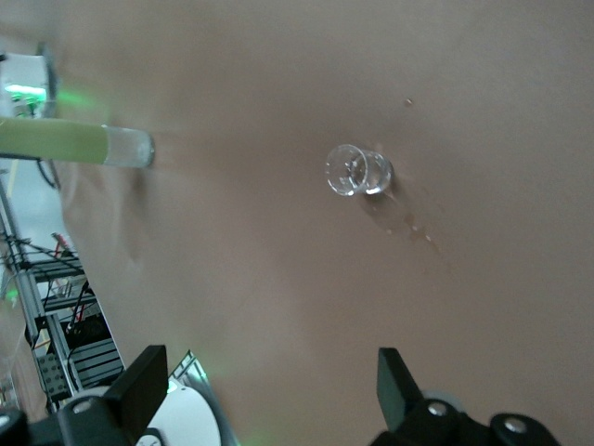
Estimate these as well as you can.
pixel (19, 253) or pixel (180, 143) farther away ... pixel (19, 253)
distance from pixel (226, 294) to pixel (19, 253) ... 55.1 in
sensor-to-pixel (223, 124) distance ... 21.6 in
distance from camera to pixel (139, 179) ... 28.2 in
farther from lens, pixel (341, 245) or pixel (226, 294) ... pixel (226, 294)
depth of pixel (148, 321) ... 28.6 in
